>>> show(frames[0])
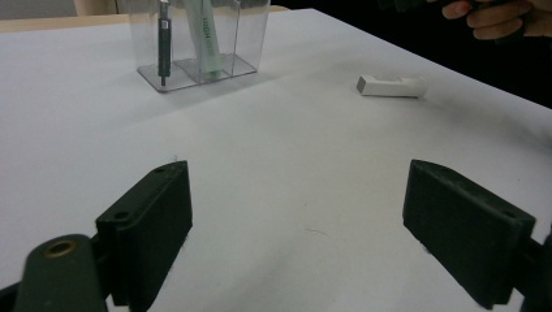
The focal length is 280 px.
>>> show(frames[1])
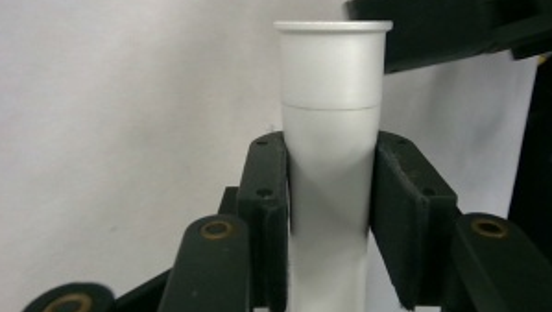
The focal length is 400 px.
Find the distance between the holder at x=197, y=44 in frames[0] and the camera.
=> 264mm, roughly.
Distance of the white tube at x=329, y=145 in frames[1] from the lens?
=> 81mm, roughly.
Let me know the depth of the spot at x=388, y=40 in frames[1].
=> Somewhere near 116mm.
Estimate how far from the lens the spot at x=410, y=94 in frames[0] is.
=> It's about 360mm away.
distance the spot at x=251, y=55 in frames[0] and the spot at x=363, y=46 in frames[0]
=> Looks like 271mm.
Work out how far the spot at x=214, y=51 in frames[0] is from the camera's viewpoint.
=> It's 281mm away.
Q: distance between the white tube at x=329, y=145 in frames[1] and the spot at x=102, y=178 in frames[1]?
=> roughly 88mm
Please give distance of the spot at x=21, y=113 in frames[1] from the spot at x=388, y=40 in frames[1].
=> Around 120mm.
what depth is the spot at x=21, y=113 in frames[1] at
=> Roughly 134mm from the viewpoint.
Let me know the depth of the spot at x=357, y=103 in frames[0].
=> Around 335mm.
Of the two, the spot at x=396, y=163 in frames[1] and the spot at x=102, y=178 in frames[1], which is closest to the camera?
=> I'd say the spot at x=396, y=163 in frames[1].
